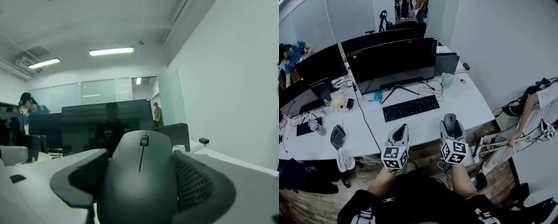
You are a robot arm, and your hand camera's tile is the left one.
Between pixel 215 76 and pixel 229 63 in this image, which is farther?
pixel 215 76

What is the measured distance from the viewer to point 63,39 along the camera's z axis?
2.560 m

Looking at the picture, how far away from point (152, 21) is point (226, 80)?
2.784 metres

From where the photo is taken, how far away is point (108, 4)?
68.35 inches

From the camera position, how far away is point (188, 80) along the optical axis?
86.12 inches

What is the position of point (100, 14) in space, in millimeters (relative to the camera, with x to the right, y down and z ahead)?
(-1080, -2614, 1992)

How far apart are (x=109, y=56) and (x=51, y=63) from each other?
2.033 m

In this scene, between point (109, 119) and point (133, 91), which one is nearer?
point (109, 119)

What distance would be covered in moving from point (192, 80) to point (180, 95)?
0.651 m

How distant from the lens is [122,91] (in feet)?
11.433

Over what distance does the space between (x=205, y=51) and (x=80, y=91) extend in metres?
3.803

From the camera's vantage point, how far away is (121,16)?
2215 mm

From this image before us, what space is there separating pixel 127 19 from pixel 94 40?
138.7cm

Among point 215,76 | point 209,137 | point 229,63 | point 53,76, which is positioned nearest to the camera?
point 229,63

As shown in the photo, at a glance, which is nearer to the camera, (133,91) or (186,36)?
(186,36)

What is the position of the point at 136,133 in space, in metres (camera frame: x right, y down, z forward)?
(-0.003, 0.022, 0.107)

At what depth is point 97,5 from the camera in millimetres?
1716

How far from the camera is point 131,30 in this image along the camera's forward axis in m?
2.768

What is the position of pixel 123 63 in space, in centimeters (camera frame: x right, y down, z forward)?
(-58.1, -177.9, 349.1)

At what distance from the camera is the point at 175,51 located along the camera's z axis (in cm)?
283.9

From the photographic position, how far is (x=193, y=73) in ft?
6.493

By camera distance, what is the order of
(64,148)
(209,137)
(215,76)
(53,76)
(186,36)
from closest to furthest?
(64,148), (215,76), (209,137), (186,36), (53,76)

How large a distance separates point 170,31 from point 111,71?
251.0 centimetres
